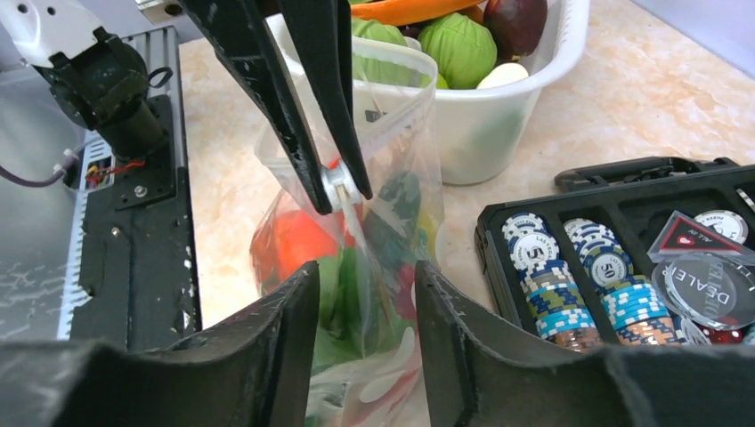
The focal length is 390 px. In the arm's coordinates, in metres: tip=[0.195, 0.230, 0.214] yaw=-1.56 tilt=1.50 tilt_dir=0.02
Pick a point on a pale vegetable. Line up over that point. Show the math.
Pale vegetable: pixel (507, 73)
Where the gripper would land: (387, 387)
Error right in the picture ~ 0.145 m
Error up in the picture ~ 0.323 m
Picture right, in the arm's axes = (cos(yaw), sin(yaw)) = (cos(-1.56), sin(-1.56)) = (0.011, -1.000)
Picture up, in the arm's axes = (-sin(yaw), cos(yaw)) = (1.000, 0.011)
Move = error right * picture right + error up * picture up = 0.145 * (0.011, -1.000) + 0.323 * (1.000, 0.011) = (0.325, -0.141) m
Target = tip + move = (0.195, 0.230) + (0.325, -0.141) = (0.520, 0.089) m
Distance to move = sqrt(0.325**2 + (-0.141)**2) = 0.354 m
Already lined up (within 0.02 m)? 0.354 >= 0.02, so no
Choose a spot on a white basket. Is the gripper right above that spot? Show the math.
White basket: pixel (481, 116)
Where the gripper would land: (387, 387)
Error right in the picture ~ 0.084 m
Error up in the picture ~ 0.180 m
Picture right, in the arm's axes = (cos(yaw), sin(yaw)) = (cos(-1.56), sin(-1.56)) = (0.011, -1.000)
Picture up, in the arm's axes = (-sin(yaw), cos(yaw)) = (1.000, 0.011)
Move = error right * picture right + error up * picture up = 0.084 * (0.011, -1.000) + 0.180 * (1.000, 0.011) = (0.181, -0.082) m
Target = tip + move = (0.195, 0.230) + (0.181, -0.082) = (0.376, 0.148) m
Distance to move = sqrt(0.181**2 + (-0.082)**2) = 0.199 m
Lined up (within 0.02 m)? 0.199 >= 0.02, so no
